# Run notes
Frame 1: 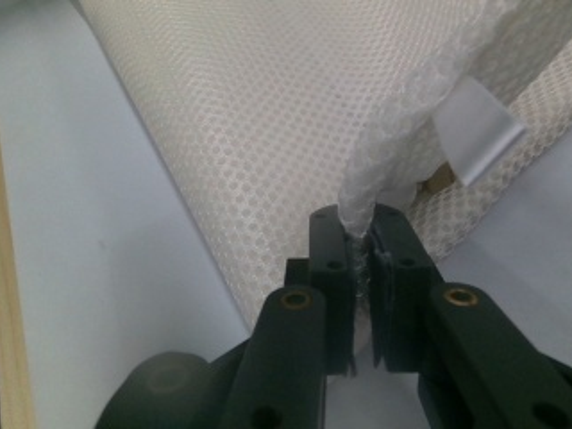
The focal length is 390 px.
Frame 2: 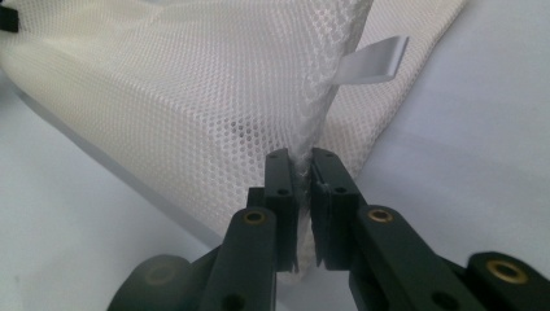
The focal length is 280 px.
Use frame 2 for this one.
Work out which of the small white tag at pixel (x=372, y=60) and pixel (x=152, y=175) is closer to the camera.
It's the small white tag at pixel (x=372, y=60).
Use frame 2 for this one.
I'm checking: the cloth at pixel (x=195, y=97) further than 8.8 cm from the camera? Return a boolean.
true
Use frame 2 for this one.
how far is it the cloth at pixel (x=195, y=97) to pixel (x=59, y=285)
Somewhere around 13.1 cm.
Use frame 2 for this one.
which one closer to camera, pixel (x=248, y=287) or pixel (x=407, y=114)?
That's pixel (x=248, y=287).
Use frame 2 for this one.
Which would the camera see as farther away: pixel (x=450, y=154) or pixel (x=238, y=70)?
It would be pixel (x=238, y=70).
